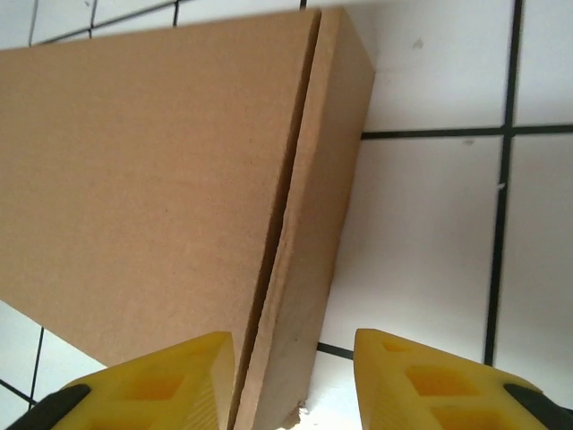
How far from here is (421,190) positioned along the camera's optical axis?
0.494ft

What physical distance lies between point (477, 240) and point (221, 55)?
125 millimetres

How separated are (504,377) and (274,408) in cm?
9.4

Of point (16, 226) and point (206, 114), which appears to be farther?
point (16, 226)

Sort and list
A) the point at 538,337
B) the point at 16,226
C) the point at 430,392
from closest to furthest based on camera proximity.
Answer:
the point at 430,392 < the point at 538,337 < the point at 16,226

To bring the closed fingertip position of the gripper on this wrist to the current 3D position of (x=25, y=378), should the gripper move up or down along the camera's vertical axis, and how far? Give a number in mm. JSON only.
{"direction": "down", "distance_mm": 92}

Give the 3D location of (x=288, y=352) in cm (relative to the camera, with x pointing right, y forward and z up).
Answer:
(0.1, 13.6, -5.1)

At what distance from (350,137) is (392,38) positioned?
0.06 meters

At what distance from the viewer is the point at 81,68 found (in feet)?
0.63

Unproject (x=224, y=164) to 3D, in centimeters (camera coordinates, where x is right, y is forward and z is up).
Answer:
(-2.3, 13.4, 2.1)

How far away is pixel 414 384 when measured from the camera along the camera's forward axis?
0.07 metres

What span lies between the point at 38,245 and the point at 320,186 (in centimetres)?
16.2

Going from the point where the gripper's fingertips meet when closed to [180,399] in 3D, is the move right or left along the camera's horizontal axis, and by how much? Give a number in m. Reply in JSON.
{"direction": "left", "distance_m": 0.020}

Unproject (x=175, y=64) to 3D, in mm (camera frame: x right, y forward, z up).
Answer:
(-48, 154, 68)

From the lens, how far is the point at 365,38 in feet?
0.56

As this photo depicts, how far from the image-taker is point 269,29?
131mm

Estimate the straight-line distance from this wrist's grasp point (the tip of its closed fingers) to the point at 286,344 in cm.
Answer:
4.0

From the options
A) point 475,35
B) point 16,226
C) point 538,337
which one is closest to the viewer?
point 538,337

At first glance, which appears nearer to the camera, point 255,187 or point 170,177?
point 255,187

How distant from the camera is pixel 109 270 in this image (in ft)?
0.52

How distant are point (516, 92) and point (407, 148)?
0.04m

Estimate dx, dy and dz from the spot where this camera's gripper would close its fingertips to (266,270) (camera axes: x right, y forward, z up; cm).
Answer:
(-0.9, 3.0, 1.6)

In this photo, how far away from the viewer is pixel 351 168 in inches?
6.32

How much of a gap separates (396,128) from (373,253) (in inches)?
2.24

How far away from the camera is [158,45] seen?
16.1cm

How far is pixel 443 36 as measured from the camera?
15.3 cm

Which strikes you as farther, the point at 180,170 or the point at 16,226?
the point at 16,226
